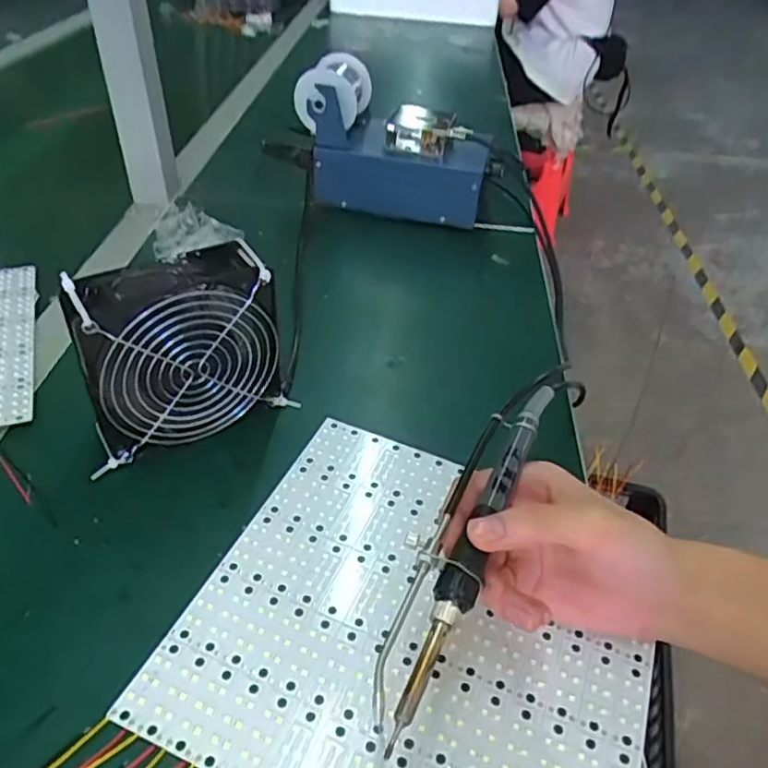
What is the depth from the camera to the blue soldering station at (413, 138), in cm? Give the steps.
Opposite edges: (296, 112), (490, 153)
Real size across the line of sight ≈ 20.5 cm
Size in the image = √((490 − 296)² + (153 − 112)²) = 198 px
Focal length ≈ 650 px
Depth = focal length × real size ÷ size in the image = 650 × 20.5 ÷ 198 = 67.3 cm
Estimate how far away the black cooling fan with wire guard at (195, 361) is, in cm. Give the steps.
Opposite edges: (66, 324), (275, 286)
Real size across the line of sight ≈ 13.5 cm
Size in the image = √((275 − 66)² + (324 − 286)²) = 212 px
Depth = focal length × real size ÷ size in the image = 650 × 13.5 ÷ 212 = 41.4 cm
